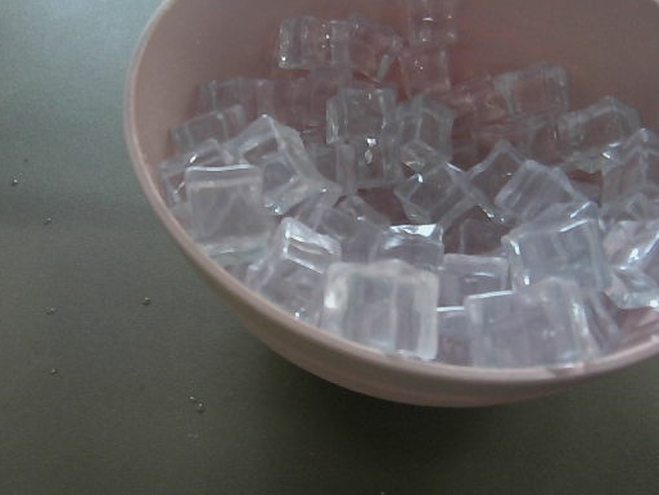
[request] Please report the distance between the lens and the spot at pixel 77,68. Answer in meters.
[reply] 0.323
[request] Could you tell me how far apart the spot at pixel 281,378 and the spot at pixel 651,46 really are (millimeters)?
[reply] 189
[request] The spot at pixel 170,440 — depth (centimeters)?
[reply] 21.8
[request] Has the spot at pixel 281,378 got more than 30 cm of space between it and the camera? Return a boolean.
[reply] false
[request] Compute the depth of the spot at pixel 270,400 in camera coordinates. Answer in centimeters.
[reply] 22.9
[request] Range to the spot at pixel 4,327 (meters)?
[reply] 0.238
